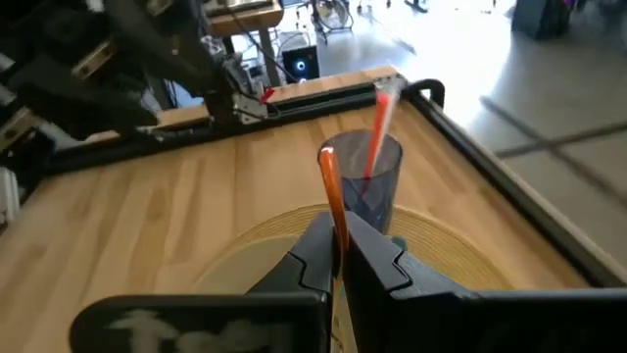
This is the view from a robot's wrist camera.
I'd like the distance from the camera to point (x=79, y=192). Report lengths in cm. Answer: Approximately 55.1 centimetres
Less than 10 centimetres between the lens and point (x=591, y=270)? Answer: No
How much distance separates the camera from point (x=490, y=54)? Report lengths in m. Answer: Approximately 2.709 metres
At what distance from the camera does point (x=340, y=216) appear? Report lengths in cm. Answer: Approximately 8.5 centimetres
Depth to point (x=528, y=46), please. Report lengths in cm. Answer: Approximately 272.2 centimetres
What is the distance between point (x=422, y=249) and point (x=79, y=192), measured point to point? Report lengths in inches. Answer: Approximately 22.3 inches
